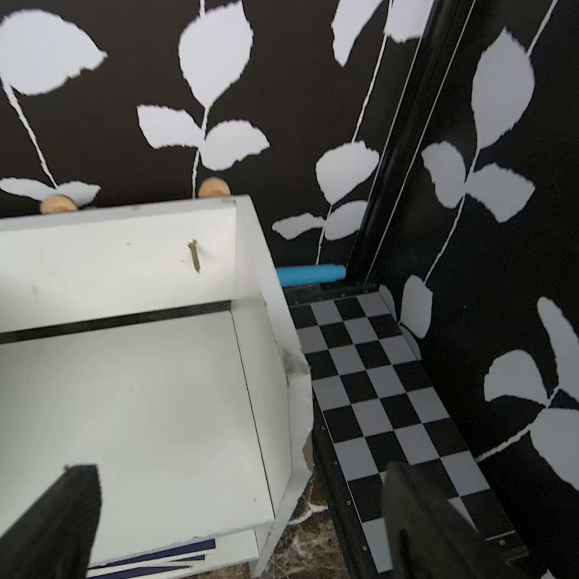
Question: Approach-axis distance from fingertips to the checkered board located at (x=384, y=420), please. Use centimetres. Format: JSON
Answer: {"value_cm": 28.0}

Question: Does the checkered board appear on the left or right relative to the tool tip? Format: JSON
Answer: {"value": "right"}

